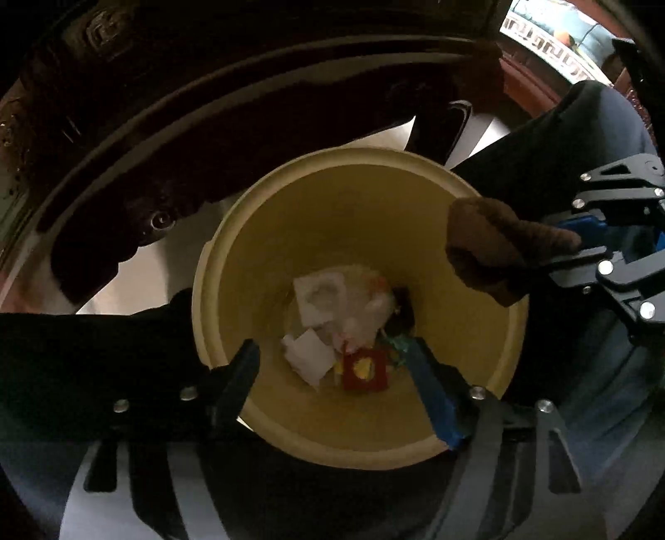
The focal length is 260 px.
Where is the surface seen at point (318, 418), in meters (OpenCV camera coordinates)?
(-0.015, 0.142, 0.231)

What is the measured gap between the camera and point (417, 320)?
404mm

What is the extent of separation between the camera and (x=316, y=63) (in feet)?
0.504

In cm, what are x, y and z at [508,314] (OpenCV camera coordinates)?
(16.1, 3.3, 19.3)

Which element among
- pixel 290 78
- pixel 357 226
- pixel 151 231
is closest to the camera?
pixel 290 78

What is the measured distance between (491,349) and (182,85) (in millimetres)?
335

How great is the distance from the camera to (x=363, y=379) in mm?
375

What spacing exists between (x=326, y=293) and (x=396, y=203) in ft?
0.648

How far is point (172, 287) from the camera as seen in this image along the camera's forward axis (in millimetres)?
459

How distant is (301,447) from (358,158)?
0.259 meters

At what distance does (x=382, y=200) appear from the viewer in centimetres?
28.9

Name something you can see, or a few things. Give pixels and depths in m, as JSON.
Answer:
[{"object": "cloth", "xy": [491, 249], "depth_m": 0.099}, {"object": "yellow bin", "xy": [333, 195], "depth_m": 0.269}, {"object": "crumpled white paper", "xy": [308, 353], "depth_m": 0.388}]

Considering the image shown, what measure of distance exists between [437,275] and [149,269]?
567mm

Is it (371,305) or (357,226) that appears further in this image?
(371,305)

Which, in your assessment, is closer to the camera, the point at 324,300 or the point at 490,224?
the point at 490,224

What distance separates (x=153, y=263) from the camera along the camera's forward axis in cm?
46.7

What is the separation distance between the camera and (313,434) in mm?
182

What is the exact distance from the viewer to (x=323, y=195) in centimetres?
26.1
